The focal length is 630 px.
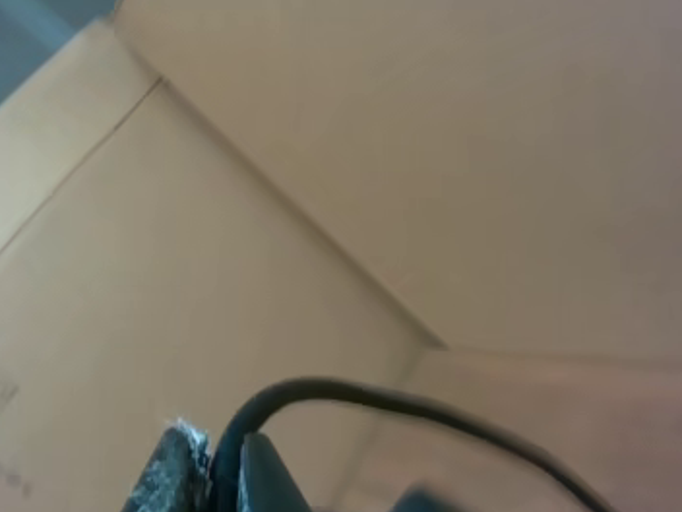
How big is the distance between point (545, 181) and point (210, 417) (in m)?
0.619

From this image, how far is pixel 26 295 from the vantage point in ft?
2.866

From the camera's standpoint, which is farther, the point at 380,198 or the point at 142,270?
the point at 142,270

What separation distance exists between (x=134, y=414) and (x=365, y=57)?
625mm

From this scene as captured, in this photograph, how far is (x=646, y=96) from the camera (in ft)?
1.718

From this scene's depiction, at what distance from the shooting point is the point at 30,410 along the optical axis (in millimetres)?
861

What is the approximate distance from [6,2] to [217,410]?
3678mm

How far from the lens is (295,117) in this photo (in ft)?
2.739

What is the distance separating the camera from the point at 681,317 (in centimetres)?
72.4

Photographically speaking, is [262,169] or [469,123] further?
[262,169]

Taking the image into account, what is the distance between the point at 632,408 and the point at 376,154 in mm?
423

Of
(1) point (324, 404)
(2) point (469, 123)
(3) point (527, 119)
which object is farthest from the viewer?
(1) point (324, 404)

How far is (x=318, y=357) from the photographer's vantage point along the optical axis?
1.098 metres

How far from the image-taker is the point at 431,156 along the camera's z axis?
2.424 ft

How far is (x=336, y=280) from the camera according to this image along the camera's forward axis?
1.132 meters

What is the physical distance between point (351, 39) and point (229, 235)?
0.475 meters

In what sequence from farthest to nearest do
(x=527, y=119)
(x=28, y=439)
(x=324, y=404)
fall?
(x=324, y=404)
(x=28, y=439)
(x=527, y=119)

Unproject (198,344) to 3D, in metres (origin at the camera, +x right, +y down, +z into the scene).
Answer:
(-0.230, 0.142, 0.995)

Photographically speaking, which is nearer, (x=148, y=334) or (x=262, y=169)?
(x=148, y=334)

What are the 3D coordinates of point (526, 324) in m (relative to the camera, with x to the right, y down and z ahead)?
(0.248, 0.094, 0.925)

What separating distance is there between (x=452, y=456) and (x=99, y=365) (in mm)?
538

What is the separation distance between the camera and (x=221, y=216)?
1.037m

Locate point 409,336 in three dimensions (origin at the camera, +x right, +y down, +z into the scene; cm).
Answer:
(11.9, 14.5, 118.8)
